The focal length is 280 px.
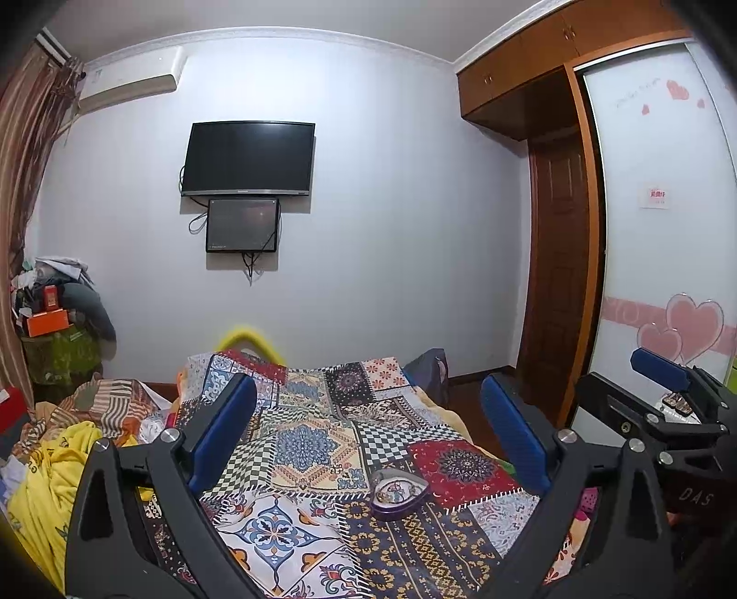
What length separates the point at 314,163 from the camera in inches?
57.89

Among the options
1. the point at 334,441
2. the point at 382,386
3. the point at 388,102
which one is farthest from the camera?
the point at 388,102

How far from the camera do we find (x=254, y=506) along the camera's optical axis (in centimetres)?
29.7

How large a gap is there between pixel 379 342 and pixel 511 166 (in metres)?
1.76

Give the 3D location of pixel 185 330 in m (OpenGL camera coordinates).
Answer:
(-1.050, -0.189, -1.371)

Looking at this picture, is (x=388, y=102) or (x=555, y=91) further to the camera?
(x=388, y=102)

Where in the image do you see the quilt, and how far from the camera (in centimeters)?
[318, 442], 50.3 centimeters

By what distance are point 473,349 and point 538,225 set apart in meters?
1.12

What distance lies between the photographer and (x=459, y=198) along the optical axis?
1809 millimetres

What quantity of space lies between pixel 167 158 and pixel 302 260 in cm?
104.4

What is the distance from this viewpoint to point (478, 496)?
350mm

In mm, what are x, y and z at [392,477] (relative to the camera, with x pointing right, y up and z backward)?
(39, -298, -399)

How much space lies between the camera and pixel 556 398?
5.436ft

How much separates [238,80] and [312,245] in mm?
1190

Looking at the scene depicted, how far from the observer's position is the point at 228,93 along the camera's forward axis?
1.21m

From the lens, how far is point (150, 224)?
3.962 feet

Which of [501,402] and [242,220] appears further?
[242,220]

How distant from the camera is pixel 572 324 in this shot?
5.238 ft

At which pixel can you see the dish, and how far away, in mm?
(399, 494), 362 mm
